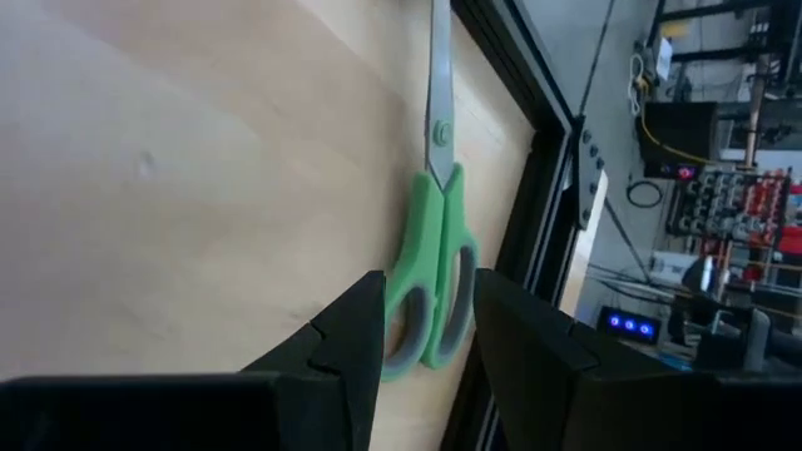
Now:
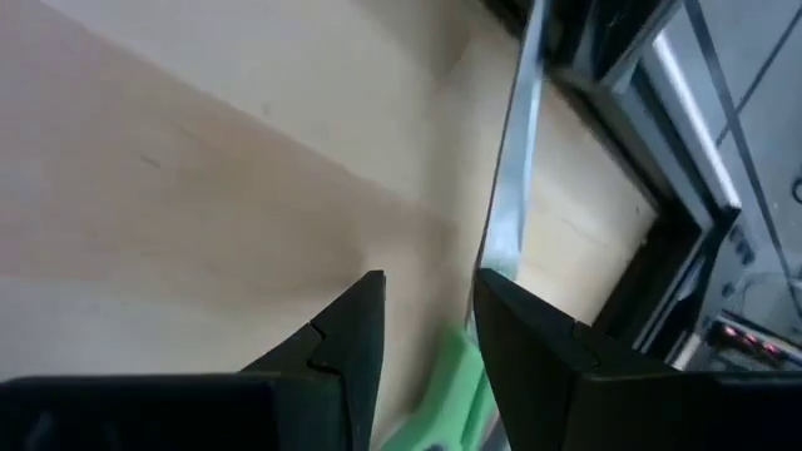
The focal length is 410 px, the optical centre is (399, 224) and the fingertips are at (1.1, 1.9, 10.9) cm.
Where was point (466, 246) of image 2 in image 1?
[414, 118]
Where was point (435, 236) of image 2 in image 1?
[393, 103]
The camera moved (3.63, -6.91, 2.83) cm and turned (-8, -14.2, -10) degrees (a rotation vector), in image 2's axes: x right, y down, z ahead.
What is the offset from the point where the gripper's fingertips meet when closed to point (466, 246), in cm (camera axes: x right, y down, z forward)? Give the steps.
Same point in image 1: (414, 118)
Lens distortion: small
Corrected for the turn = (414, 118) rotated by (8, 14.2, 10) degrees = (548, 61)
Parallax in y = 61 − 246 = -185 px
Pixels from centre = 61 − 224 = -163 px
Depth = (focal length × move down − pixels from centre × move ahead) ÷ parallax = (410 × (-6.91) − (-163) × 2.83) ÷ (-185) = (-2833.1 − (-461.29)) ÷ (-185) = -2371.81 ÷ (-185) = 12.8 cm
Right of the camera = (x − centre x) × depth ÷ focal length = (466 − 399) × 12.8 ÷ 410 = 2.1 cm
Down from the camera = (y − centre y) × depth ÷ focal length = (246 − 224) × 12.8 ÷ 410 = 0.7 cm
From the fingertips = (right, down, depth) − fingertips = (2.1, 0.7, 12.8) − (1.1, 1.9, 10.9) = (1.0, -1.2, 1.9) cm
Between the fingers? no
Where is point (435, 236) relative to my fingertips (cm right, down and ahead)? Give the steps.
Same point in image 1: (393, 103)
Lens distortion: small
Corrected for the turn = (393, 103) rotated by (8, 14.2, 10) degrees = (527, 42)
Parallax in y = 42 − 236 = -194 px
Pixels from centre = 42 − 224 = -182 px
Depth = (focal length × move down − pixels from centre × move ahead) ÷ parallax = (410 × (-6.91) − (-182) × 2.83) ÷ (-194) = (-2833.1 − (-515.06)) ÷ (-194) = -2318.04 ÷ (-194) = 11.9 cm
Right of the camera = (x − centre x) × depth ÷ focal length = (435 − 399) × 11.9 ÷ 410 = 1.0 cm
Down from the camera = (y − centre y) × depth ÷ focal length = (236 − 224) × 11.9 ÷ 410 = 0.3 cm
From the fingertips = (right, down, depth) − fingertips = (1.0, 0.3, 11.9) − (1.1, 1.9, 10.9) = (-0.1, -1.6, 1.0) cm
Between the fingers? no
